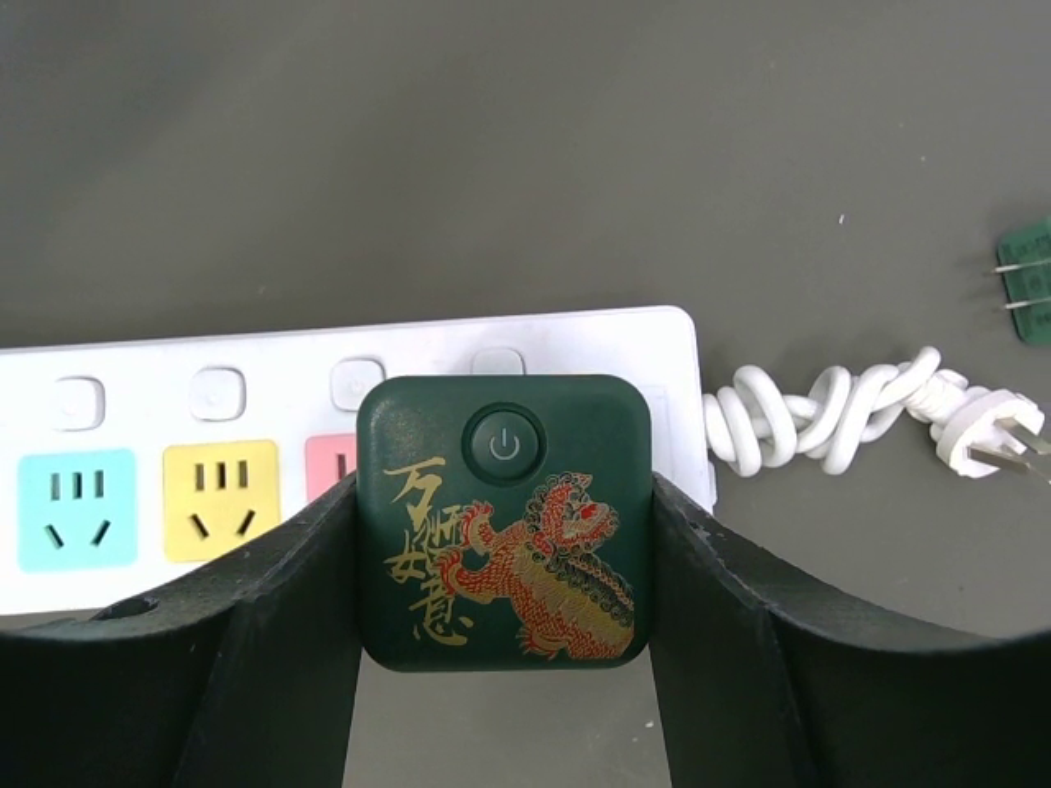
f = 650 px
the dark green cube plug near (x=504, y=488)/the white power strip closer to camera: dark green cube plug
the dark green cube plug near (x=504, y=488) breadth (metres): 0.054
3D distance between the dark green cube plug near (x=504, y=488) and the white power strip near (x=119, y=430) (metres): 0.133
